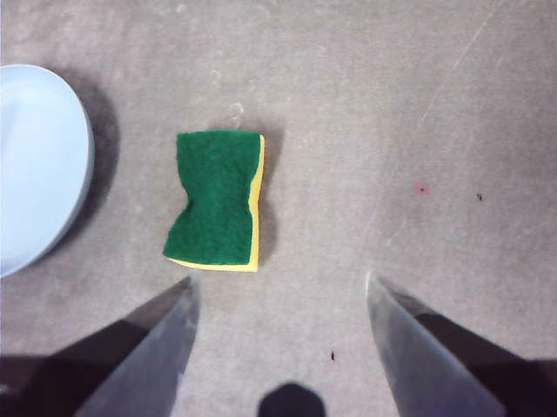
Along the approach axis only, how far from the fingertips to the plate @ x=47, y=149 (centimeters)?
Roughly 24.4 cm ahead of the tips.

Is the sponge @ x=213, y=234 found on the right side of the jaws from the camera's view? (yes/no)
no

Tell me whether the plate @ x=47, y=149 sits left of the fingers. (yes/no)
yes

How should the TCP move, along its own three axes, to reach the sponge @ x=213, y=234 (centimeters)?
It's 5.0 cm to the left, 4.6 cm down and 13.5 cm forward in the gripper's frame.

